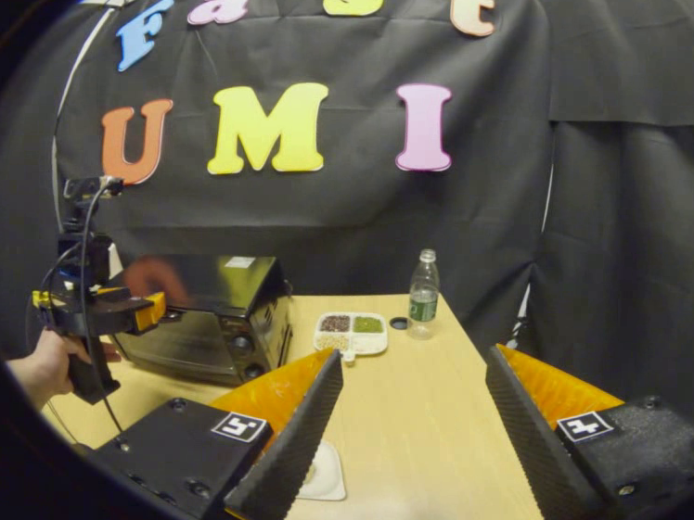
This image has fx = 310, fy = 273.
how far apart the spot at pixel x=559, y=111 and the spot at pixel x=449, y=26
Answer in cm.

51.7 cm or so.

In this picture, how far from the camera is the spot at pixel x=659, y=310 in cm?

Somewhere near 41.2 cm.

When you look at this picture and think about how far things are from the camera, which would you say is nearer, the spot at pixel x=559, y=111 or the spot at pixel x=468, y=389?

The spot at pixel x=468, y=389 is nearer.

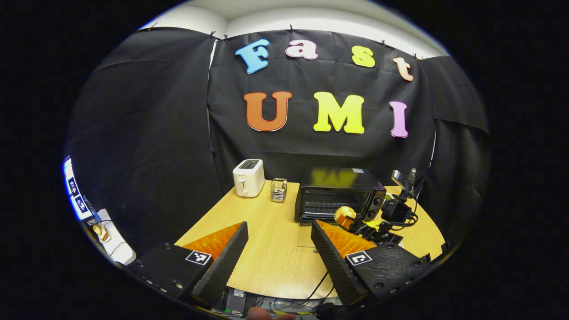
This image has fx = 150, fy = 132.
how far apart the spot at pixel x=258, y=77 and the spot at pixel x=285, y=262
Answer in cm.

108.5 cm or so.

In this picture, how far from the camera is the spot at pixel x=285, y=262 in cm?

Somewhere near 31.7 cm.

